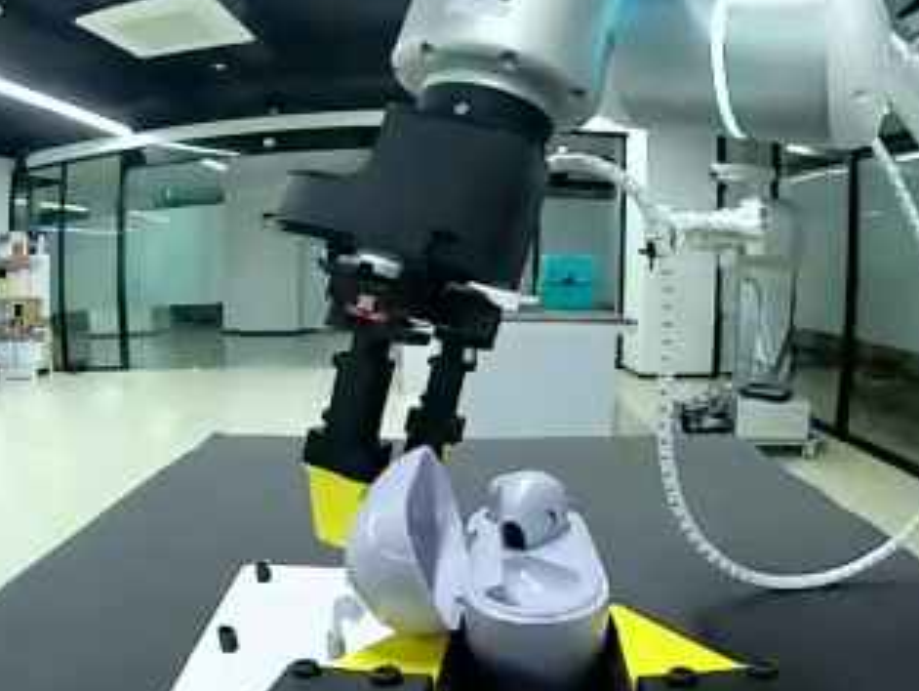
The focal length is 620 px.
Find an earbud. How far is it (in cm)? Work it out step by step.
Position in the image: (528, 505)
Edge pixels: (490, 510), (569, 510)
Size in pixels = 569 − 490 = 79 px
Real size ≈ 1.5 cm
Distance = focal length × real size / size in pixels = 620 × 1.5 / 79 = 11.8 cm
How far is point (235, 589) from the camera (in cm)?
33.3
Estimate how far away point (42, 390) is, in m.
3.78
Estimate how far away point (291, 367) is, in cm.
482.5
